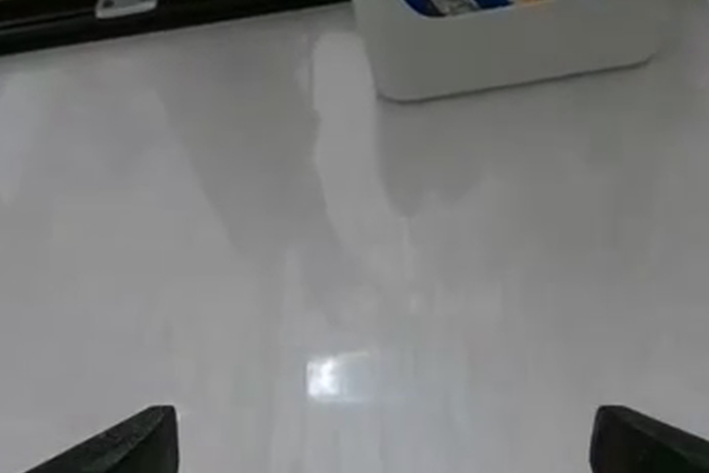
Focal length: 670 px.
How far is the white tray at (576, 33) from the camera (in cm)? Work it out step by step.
Real size ≈ 18.2 cm
Edge pixels: (364, 41), (674, 11)
Size in pixels = sqrt((674 - 364)^2 + (41 - 11)^2) = 311 px
Depth = focal length * real size / size in pixels = 670 * 18.2 / 311 = 39.2 cm
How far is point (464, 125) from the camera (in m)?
0.401
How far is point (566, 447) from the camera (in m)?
0.280
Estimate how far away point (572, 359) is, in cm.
30.2
